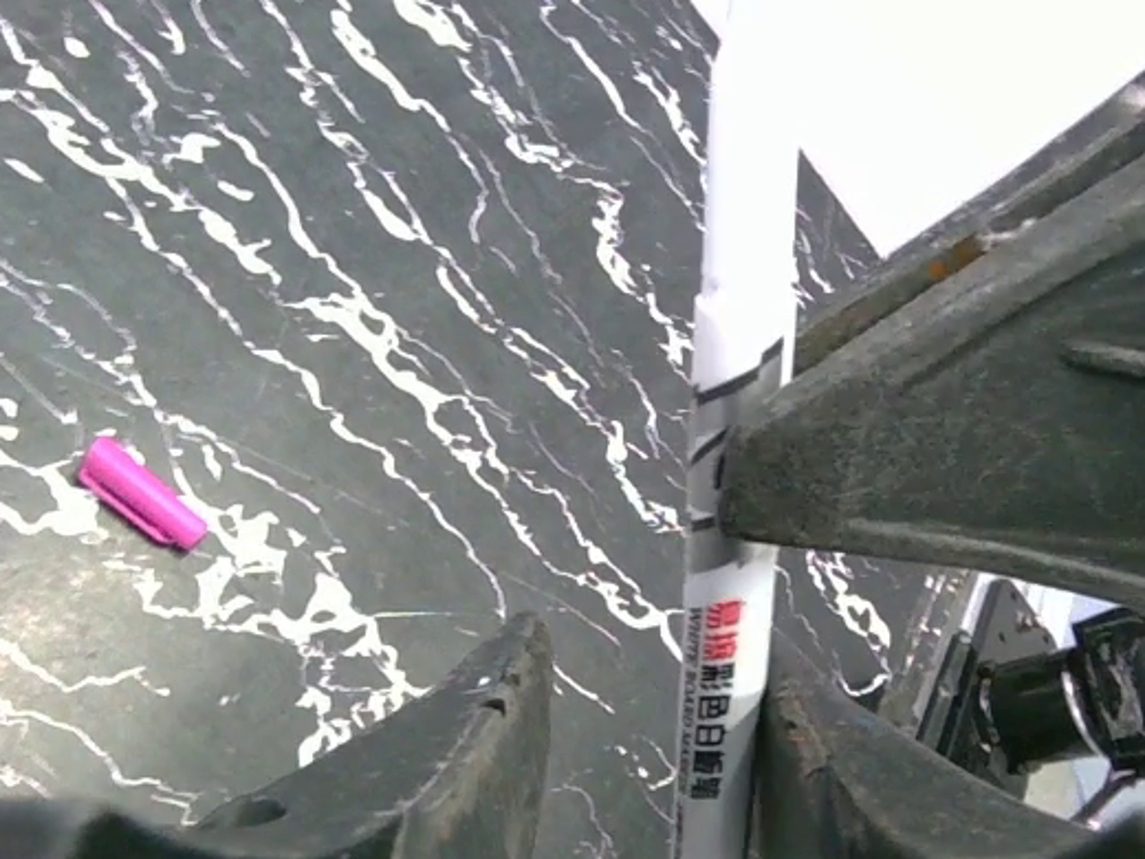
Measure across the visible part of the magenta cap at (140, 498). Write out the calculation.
Actual span ≈ 4.1 cm
Opposite edges: (87, 452), (195, 545)
Span in pixels = sqrt((195 - 87)^2 + (545 - 452)^2) = 143 px
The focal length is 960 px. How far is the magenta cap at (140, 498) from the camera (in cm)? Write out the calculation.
Distance = focal length * actual span / span in pixels = 960 * 4.1 / 143 = 27.5 cm
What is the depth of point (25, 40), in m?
0.322
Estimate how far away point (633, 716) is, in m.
0.398
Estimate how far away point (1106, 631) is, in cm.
49.3
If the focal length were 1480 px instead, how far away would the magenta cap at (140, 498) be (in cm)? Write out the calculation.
Distance = focal length * actual span / span in pixels = 1480 * 4.1 / 143 = 42.4 cm
